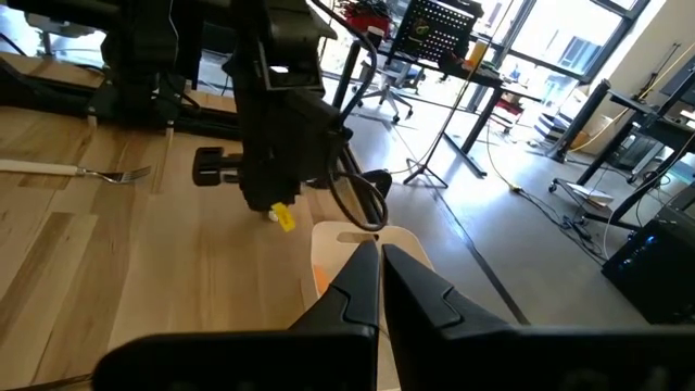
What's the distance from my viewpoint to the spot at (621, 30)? approx. 4.36 meters
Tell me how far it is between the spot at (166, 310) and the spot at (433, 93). approx. 3.76 meters
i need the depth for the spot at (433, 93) approx. 3.75 meters
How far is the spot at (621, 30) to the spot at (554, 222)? approx. 3.17 meters
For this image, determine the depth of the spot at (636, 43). approx. 4.25 meters
